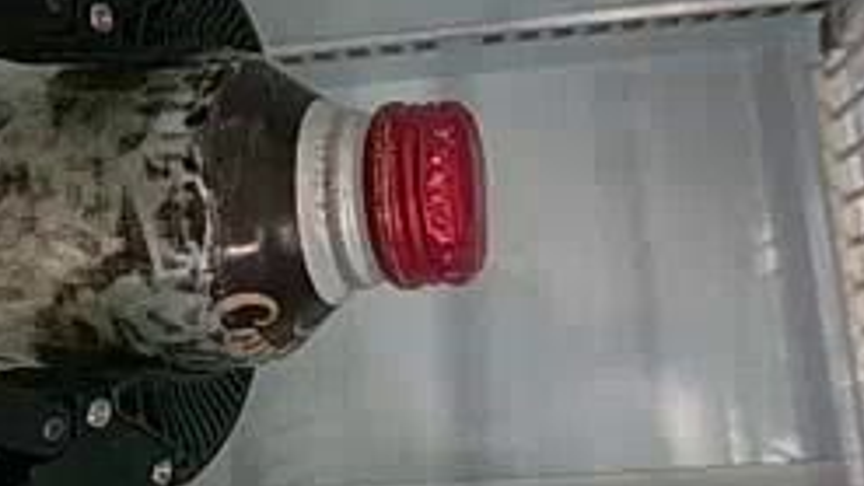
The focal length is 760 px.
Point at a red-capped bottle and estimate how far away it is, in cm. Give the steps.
Location: (127, 215)
Edge pixels: (180, 64), (180, 365)
Size in pixels = 365 − 64 = 301 px
True size ≈ 5.5 cm
Distance = focal length × true size / size in pixels = 760 × 5.5 / 301 = 13.9 cm
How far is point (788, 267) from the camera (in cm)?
31.3
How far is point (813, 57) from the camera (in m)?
0.306
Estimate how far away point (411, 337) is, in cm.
32.1
